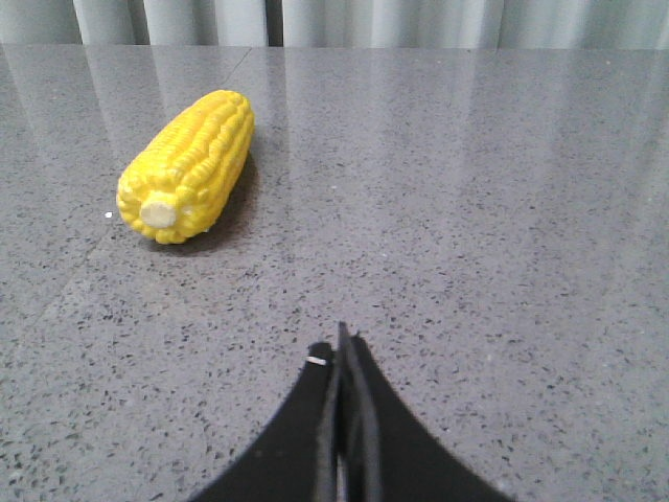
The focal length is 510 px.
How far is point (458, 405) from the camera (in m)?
0.181
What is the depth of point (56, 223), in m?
0.287
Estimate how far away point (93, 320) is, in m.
0.219
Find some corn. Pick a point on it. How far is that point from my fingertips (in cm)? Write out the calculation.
Where the fingertips would meet: at (344, 380), depth ≈ 11.7 cm
Corn: at (190, 163), depth ≈ 24.8 cm
Ahead = object depth - fingertip depth = 24.8 - 11.7 = 13.1 cm
Right of the fingertips ≈ -7.0 cm
Down from the fingertips ≈ -6.8 cm
Straight-line distance = √(ahead² + right² + down²) = √(13.1² + (-7.0)² + (-6.8)²) = 16.3 cm
